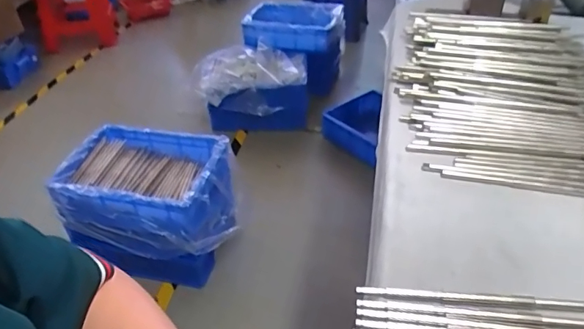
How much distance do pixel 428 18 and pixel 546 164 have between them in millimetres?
419

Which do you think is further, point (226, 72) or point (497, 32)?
point (226, 72)

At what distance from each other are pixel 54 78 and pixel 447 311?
2.180m

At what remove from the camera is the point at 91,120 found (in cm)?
215.2

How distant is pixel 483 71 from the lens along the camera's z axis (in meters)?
0.658

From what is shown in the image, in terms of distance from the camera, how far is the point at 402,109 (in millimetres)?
639

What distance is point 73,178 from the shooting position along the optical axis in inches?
48.33

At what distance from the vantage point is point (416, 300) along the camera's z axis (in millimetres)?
390

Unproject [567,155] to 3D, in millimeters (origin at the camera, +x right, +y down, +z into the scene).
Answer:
(308, -10, 534)

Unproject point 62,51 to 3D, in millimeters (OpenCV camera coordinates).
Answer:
(-1063, -526, 2214)

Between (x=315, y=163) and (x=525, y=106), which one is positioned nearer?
(x=525, y=106)

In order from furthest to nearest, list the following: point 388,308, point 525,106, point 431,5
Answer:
point 431,5 > point 525,106 > point 388,308

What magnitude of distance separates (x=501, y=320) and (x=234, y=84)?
4.791 feet

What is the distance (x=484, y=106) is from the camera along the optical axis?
0.613 m

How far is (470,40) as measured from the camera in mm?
707

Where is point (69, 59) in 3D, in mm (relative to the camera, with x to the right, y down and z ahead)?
(-1024, -481, 2195)

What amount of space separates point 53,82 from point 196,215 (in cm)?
132.9

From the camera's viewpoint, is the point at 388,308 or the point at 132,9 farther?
the point at 132,9

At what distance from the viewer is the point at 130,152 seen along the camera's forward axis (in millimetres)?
1344

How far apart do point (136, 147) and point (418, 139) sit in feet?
3.264

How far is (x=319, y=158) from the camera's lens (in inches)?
69.40

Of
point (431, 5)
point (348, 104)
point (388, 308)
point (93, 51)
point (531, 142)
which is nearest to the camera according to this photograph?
point (388, 308)

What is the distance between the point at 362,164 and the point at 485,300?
1.381m
